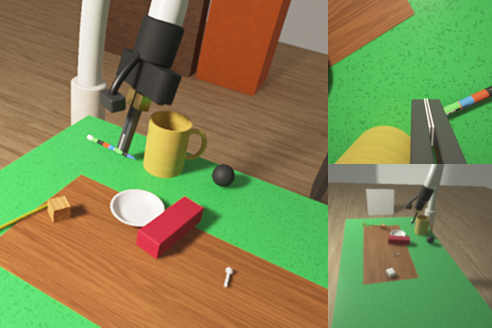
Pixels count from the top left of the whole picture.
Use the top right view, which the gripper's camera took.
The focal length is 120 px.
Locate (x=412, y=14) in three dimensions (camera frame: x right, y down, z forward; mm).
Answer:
(3, -67, 116)

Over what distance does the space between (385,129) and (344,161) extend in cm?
4.4

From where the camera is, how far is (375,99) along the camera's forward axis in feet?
0.419

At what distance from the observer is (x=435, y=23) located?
0.376 feet

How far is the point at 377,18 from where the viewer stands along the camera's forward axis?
0.391 ft

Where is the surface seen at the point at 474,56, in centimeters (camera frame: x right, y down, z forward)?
(6.5, -2.6, 11.4)

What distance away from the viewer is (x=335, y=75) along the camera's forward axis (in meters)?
0.129

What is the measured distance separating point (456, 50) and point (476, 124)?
0.262ft

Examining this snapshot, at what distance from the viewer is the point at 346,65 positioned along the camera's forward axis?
0.127 m

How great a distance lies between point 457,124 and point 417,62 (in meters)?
0.078

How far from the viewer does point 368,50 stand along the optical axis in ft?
0.405

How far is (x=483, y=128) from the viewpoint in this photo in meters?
0.120

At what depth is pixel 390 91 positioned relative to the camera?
0.125 m

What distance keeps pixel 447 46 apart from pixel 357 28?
94 mm

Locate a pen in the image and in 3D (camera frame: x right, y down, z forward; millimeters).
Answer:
(484, 94), at (71, 12, 108)
